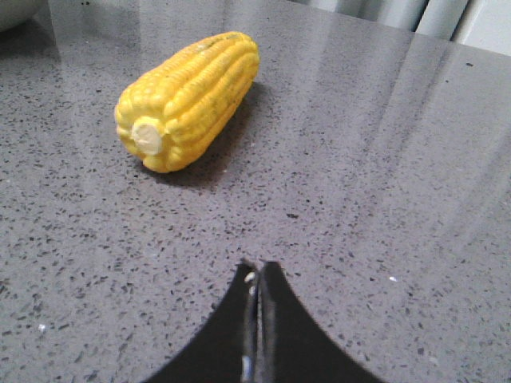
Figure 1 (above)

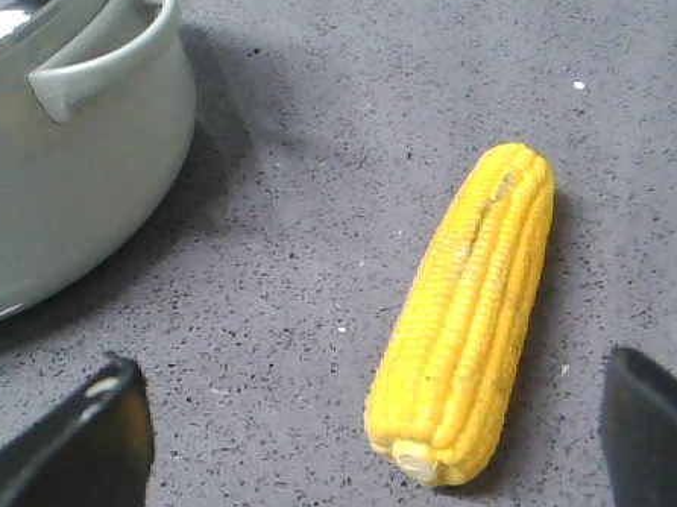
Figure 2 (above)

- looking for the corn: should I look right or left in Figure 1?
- left
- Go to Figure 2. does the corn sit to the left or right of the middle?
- right
